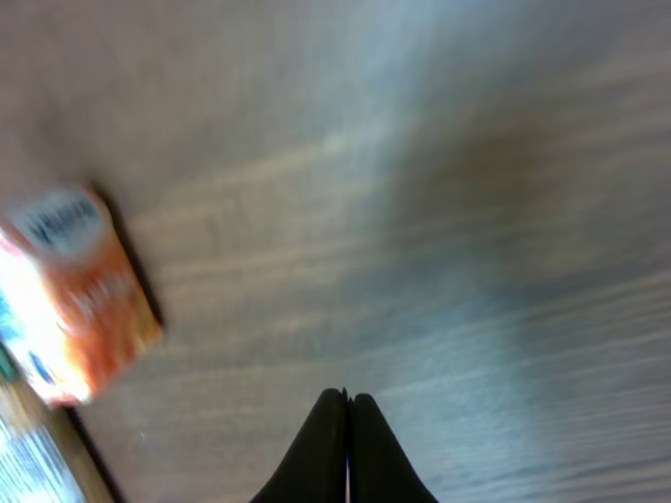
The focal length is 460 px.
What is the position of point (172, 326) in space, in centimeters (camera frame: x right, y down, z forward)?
(-7.7, 3.6, 21.8)

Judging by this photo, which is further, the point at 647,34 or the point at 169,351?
the point at 169,351

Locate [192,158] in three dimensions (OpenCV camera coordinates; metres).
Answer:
(-0.058, -0.038, 0.185)

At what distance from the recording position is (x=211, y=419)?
0.768ft

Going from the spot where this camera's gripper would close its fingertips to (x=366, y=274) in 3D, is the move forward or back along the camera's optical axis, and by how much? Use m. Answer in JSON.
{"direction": "forward", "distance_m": 0.090}

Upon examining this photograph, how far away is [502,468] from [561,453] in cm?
2.7

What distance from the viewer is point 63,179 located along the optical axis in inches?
8.00

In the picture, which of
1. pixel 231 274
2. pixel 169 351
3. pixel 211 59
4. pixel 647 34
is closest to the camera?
pixel 647 34

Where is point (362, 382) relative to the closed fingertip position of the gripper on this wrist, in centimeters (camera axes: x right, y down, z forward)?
(1.0, 2.4, 10.9)

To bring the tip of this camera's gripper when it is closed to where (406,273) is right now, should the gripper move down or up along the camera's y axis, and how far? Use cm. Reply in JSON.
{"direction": "up", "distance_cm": 2.6}

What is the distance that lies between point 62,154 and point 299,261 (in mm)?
114

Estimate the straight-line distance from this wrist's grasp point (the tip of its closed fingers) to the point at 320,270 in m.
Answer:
0.098

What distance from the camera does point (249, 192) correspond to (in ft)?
0.605

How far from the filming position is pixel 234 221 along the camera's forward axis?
0.626ft

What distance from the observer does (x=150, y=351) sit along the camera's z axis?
0.746 feet

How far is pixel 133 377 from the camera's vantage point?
9.31 inches

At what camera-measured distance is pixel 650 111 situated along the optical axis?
0.141 metres

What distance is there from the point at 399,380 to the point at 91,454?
0.193 meters

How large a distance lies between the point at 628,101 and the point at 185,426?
24.4 cm

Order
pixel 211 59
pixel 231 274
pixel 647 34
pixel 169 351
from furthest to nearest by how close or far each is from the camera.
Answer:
pixel 169 351
pixel 231 274
pixel 211 59
pixel 647 34

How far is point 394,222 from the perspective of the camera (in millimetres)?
175

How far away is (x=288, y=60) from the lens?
0.534ft

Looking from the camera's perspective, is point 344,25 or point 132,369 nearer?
point 344,25

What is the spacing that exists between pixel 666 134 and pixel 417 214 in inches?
3.35

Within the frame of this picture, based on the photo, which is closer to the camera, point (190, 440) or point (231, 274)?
point (231, 274)

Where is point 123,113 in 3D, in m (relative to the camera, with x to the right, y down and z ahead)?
(-0.086, -0.056, 0.185)

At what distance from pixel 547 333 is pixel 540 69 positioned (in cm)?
9.8
